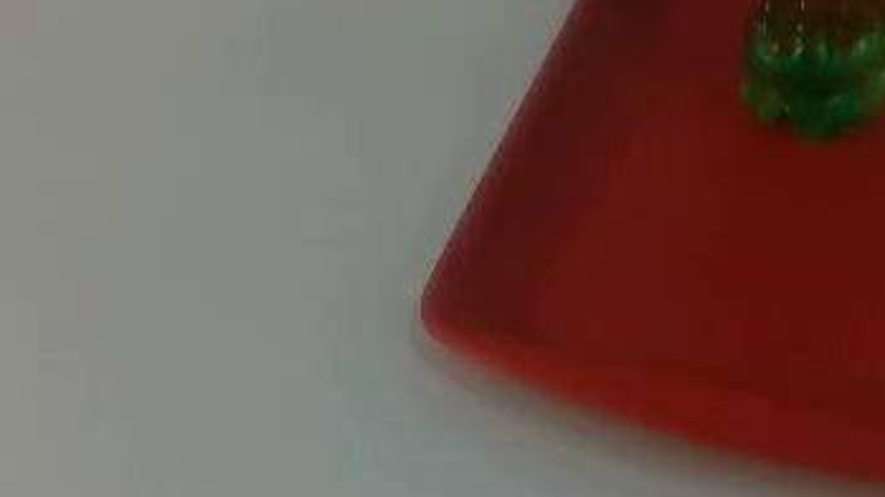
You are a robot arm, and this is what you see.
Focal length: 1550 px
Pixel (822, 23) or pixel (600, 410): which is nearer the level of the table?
pixel (600, 410)
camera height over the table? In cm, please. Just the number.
39.7
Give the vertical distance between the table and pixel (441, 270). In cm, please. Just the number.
1.6
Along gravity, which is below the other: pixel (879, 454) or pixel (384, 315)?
pixel (384, 315)
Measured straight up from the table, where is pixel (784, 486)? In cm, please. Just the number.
0.0
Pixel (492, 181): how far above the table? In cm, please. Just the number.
1.5
